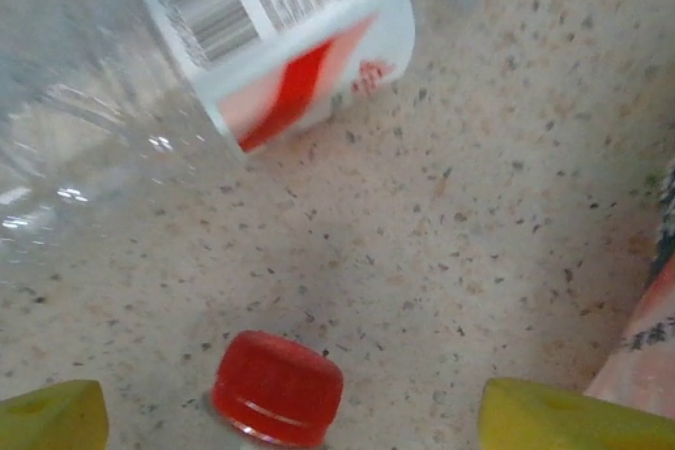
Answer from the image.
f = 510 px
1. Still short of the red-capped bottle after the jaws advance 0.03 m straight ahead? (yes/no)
No.
